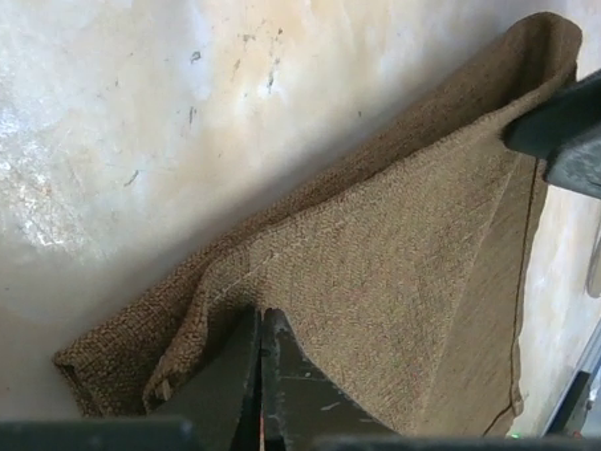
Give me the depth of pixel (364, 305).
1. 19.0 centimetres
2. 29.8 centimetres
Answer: 1
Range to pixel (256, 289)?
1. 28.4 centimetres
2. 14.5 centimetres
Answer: 2
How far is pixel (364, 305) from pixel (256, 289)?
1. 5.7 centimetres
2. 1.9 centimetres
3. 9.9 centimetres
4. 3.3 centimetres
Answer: 1
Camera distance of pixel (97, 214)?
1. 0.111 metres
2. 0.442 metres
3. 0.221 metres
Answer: 1
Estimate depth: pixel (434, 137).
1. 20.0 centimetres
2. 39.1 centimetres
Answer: 1
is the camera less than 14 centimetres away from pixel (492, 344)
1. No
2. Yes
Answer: 1
